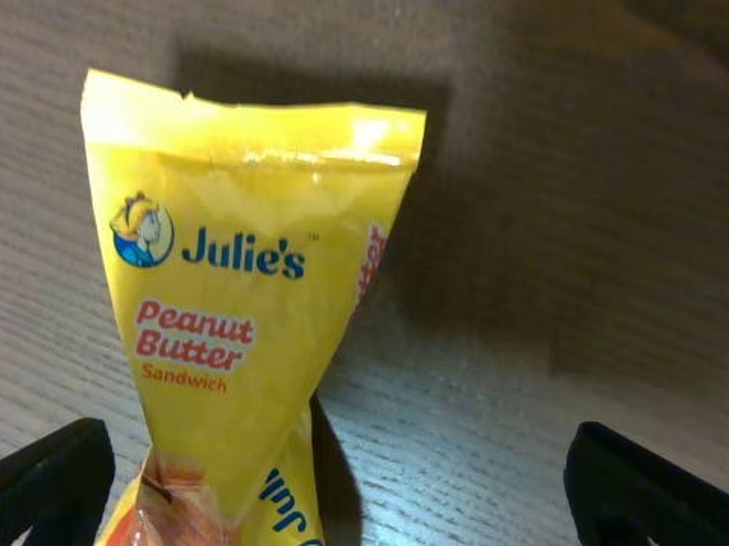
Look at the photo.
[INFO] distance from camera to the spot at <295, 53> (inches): 4.4
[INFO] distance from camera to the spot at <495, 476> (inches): 4.7
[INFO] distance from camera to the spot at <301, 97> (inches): 4.4
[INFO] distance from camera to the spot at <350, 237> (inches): 3.4
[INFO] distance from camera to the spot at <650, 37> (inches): 4.1
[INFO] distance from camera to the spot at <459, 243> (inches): 4.5
